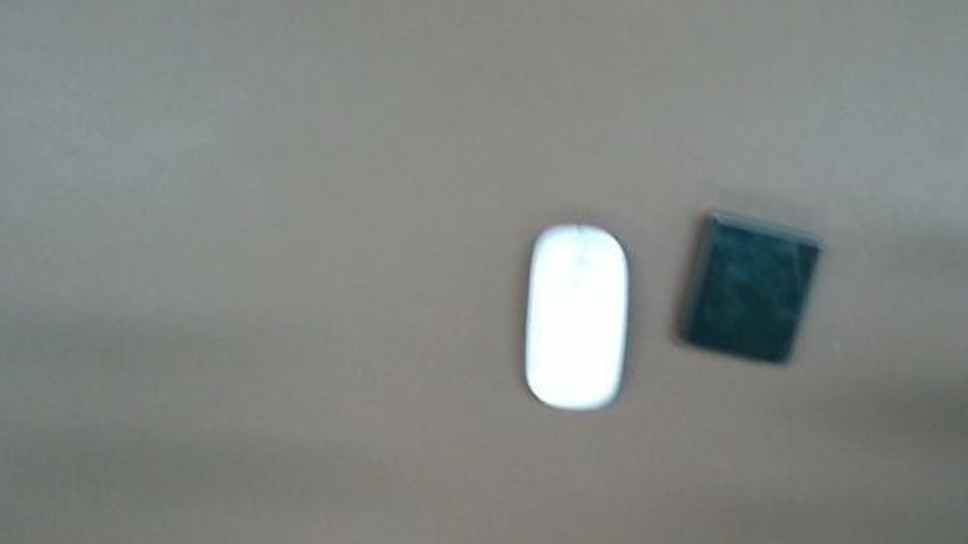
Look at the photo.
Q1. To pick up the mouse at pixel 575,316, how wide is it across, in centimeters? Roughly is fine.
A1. 6cm, roughly.

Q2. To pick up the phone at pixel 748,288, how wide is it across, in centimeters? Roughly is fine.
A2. 8cm, roughly.

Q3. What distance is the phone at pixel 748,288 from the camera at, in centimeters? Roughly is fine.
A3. 48cm, roughly.

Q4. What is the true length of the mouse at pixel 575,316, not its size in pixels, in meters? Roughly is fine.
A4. It measures roughly 0.12m.

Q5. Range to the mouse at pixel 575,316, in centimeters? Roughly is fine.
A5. Its depth is about 47cm.

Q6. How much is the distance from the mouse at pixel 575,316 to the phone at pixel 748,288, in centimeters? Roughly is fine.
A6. Looks like 11cm.

